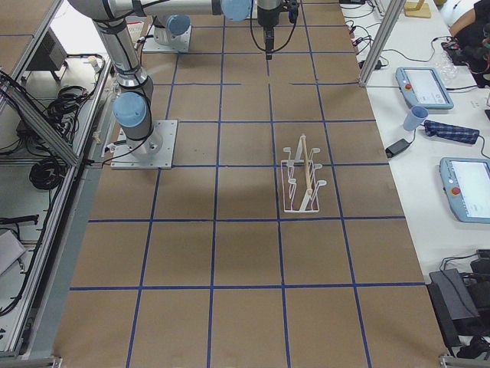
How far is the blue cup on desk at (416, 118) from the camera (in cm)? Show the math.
Edge pixels: (409, 130), (422, 106)
True span ≈ 12.1 cm
Span in the image = sqrt((422 - 409)^2 + (130 - 106)^2) = 27 px
Focal length ≈ 280 px
Distance from the camera = focal length * true span / span in the image = 280 * 12.1 / 27 = 125.5 cm
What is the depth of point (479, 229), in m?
1.117
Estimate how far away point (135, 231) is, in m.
1.043
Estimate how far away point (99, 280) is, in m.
0.959
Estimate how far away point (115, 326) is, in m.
0.891
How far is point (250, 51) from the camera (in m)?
1.553
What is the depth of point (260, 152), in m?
1.217
